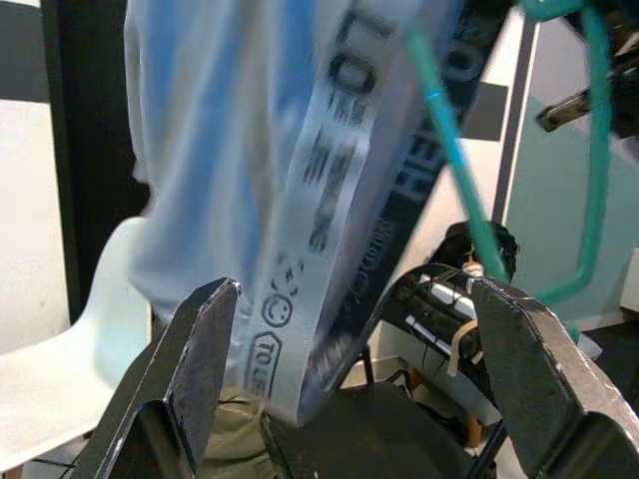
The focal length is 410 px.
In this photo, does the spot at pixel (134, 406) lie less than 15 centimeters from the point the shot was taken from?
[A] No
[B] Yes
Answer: B
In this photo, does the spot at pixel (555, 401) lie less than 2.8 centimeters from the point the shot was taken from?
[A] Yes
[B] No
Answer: B
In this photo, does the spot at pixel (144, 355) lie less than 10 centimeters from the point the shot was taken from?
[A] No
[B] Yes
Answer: B
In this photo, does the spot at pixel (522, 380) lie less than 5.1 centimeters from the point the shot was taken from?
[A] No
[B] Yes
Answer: A
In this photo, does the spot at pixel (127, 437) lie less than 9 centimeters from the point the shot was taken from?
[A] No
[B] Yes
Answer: B
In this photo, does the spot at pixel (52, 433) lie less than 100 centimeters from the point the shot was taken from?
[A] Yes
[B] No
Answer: A
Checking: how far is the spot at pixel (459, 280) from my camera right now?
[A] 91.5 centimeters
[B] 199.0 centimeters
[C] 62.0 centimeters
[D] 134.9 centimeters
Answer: A
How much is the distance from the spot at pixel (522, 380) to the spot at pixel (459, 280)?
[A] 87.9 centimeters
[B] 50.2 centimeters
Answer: A
